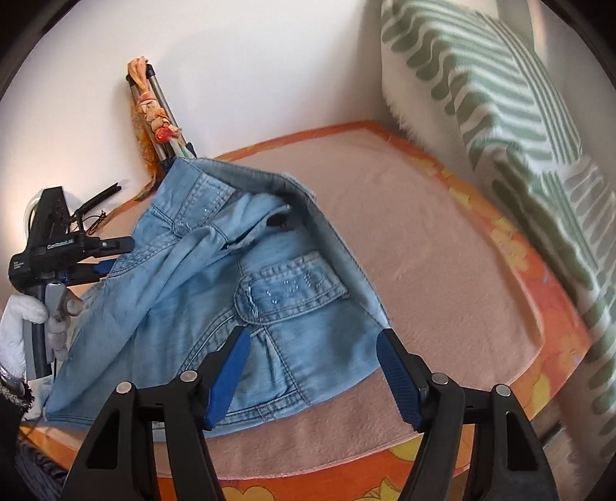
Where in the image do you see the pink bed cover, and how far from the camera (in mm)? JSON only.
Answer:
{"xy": [442, 269], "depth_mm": 203}

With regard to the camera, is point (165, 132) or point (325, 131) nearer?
point (165, 132)

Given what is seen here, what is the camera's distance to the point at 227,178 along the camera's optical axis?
26.2cm

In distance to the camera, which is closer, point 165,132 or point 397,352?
point 397,352

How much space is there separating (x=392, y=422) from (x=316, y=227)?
17.8 centimetres

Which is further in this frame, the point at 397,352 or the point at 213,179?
the point at 213,179

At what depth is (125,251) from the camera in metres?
0.210

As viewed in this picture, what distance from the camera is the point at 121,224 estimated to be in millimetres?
389

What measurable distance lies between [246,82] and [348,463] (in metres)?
0.645

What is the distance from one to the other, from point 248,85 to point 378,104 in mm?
337

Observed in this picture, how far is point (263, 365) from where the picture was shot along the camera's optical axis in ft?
0.545

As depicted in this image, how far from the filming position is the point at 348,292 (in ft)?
0.633

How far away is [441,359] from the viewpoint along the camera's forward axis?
155mm

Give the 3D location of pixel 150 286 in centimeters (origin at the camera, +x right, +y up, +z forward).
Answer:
(-16.0, -1.6, 19.9)

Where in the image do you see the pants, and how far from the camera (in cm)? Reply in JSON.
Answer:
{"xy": [239, 269], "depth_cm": 21.9}

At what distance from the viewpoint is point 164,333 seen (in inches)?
7.75

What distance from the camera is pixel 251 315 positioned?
0.190 metres

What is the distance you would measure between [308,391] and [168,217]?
24.8 centimetres

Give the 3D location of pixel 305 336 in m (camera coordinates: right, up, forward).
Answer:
(-0.003, -0.052, 0.180)

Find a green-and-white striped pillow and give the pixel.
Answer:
[500, 96]
